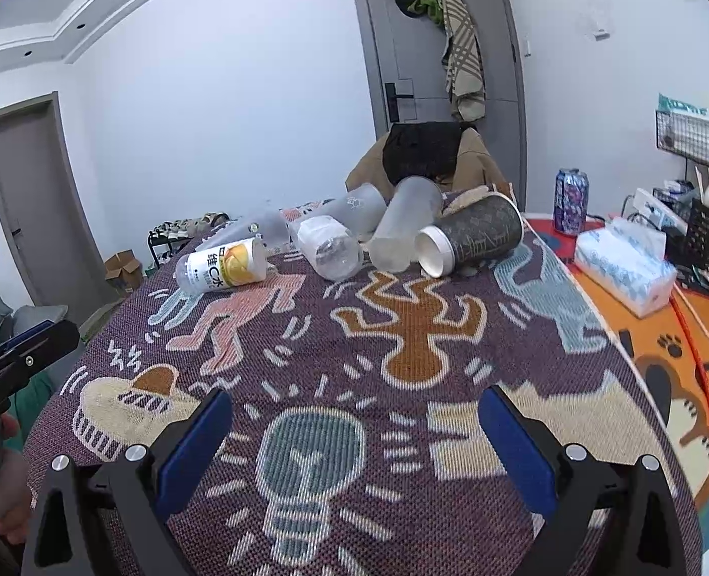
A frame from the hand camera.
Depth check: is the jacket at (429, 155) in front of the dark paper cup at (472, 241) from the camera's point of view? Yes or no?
No.
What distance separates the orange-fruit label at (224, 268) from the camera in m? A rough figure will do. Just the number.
0.40
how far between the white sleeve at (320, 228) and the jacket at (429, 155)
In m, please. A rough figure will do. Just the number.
0.71
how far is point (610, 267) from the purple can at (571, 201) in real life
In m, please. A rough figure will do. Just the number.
0.19
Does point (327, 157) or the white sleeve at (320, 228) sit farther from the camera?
point (327, 157)
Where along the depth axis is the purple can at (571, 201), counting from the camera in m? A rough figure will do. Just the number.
0.42
